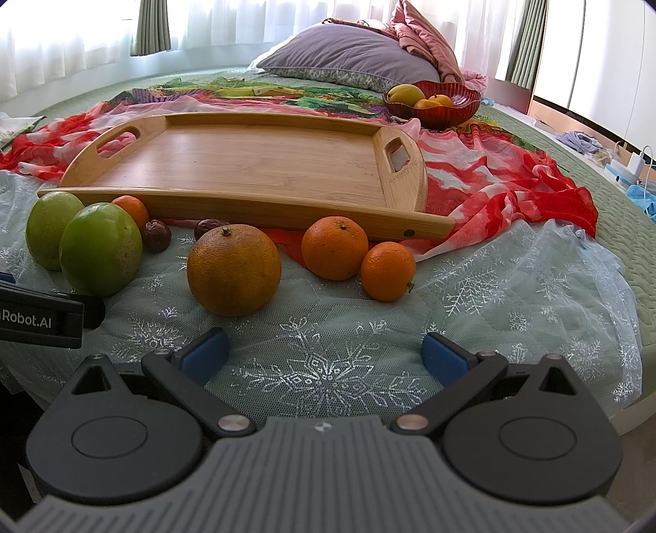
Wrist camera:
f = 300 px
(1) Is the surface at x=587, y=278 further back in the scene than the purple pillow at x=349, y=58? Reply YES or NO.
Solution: NO
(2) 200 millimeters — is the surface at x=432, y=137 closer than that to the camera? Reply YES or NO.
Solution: NO
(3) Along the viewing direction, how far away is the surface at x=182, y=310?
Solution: Roughly 15.2 centimeters
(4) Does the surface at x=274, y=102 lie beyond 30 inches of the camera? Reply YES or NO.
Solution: NO
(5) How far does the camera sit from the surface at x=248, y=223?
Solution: Roughly 20.9 centimeters
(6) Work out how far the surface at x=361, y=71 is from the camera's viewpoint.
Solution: Roughly 85.4 centimeters
